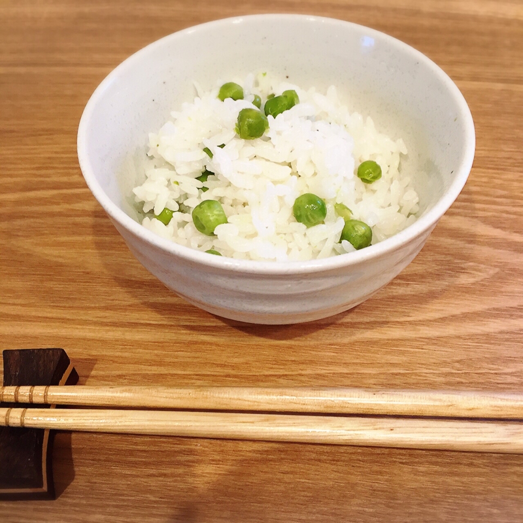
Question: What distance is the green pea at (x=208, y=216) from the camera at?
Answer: ~0.20 metres

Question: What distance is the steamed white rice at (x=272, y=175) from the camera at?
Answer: ~0.21 metres

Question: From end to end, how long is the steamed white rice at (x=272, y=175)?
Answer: ~0.08 metres

